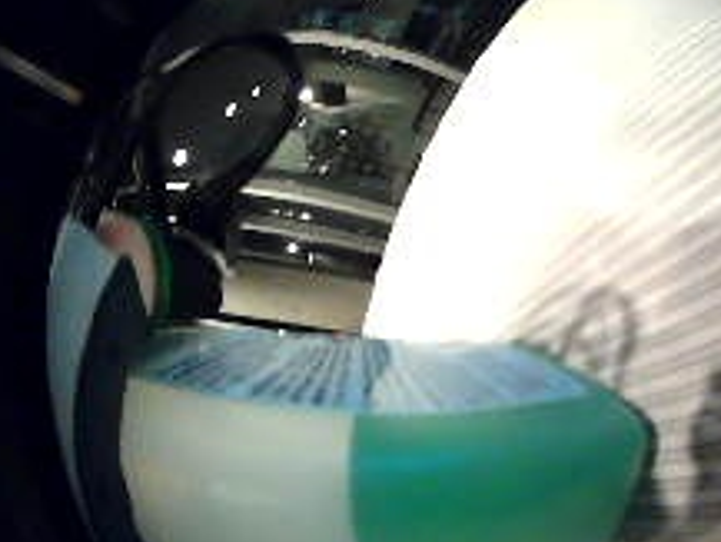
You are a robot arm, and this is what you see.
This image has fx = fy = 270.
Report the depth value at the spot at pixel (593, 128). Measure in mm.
61 millimetres

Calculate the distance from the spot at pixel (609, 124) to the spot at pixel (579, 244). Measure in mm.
43 millimetres

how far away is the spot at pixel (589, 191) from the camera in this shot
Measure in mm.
60 millimetres

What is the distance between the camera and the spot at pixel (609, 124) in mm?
53 millimetres

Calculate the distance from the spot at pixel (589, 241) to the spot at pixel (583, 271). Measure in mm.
9 millimetres

